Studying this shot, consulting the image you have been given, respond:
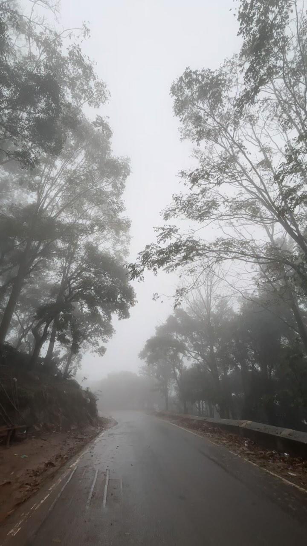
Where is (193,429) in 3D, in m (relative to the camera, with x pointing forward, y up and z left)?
(16.50, -9.91, -2.53)

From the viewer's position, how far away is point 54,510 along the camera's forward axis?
14.5 ft

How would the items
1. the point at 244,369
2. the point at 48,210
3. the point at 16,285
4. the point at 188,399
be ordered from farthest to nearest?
the point at 188,399, the point at 244,369, the point at 48,210, the point at 16,285

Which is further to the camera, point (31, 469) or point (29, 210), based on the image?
point (29, 210)

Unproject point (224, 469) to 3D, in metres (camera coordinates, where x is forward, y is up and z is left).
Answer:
(6.64, -5.00, -1.82)

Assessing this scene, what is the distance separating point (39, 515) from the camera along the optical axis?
4.30m

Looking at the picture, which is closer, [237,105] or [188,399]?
[237,105]

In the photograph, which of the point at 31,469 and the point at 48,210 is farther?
the point at 48,210

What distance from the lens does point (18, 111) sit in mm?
11445

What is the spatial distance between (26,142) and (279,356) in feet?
73.1

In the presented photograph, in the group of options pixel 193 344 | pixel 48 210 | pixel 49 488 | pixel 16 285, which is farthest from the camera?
pixel 193 344

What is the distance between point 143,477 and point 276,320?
63.9 feet

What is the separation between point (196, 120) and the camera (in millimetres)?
10875

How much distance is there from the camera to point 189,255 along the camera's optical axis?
31.2ft

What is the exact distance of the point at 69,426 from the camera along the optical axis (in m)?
15.7

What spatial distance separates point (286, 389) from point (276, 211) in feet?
55.1

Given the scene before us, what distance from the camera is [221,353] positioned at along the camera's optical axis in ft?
84.7

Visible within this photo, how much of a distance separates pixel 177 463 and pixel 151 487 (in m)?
2.17

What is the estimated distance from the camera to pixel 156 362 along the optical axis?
4269cm

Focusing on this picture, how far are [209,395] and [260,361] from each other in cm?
723

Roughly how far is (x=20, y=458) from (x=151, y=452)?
4230mm

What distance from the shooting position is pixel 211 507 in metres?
4.43

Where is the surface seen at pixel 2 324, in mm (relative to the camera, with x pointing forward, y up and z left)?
(14852, -2932, 8601)
